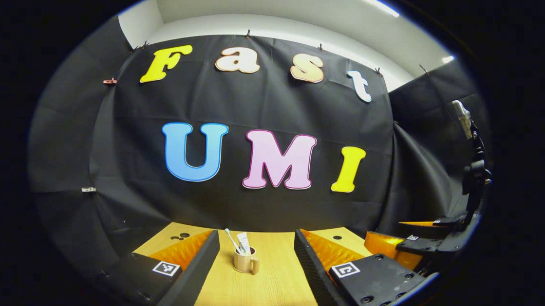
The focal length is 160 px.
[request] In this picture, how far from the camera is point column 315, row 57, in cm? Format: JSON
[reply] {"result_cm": 79.7}
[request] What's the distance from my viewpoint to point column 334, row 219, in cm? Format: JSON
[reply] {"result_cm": 83.7}
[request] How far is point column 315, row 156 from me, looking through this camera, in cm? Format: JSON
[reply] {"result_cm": 79.0}
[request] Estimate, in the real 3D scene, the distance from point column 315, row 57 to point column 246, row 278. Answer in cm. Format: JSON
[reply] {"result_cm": 131.8}
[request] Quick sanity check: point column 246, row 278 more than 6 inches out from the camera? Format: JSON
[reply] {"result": true}
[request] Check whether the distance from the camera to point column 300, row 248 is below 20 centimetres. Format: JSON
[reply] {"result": true}
